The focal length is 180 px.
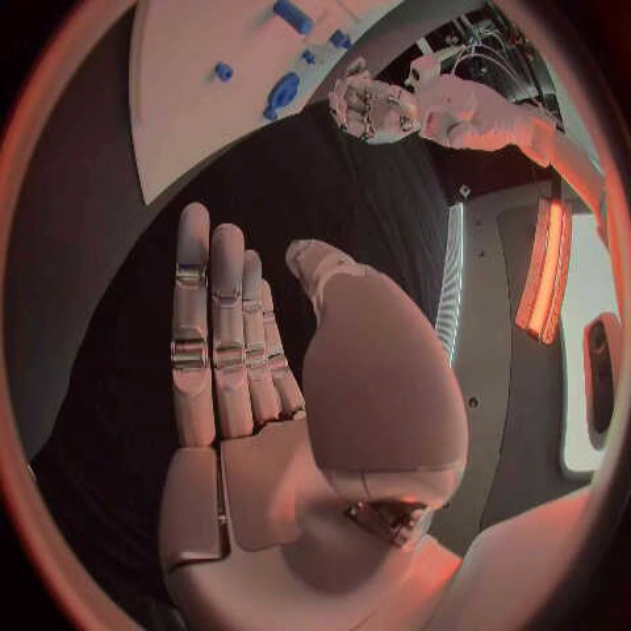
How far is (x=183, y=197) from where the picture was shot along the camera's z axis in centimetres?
23.5
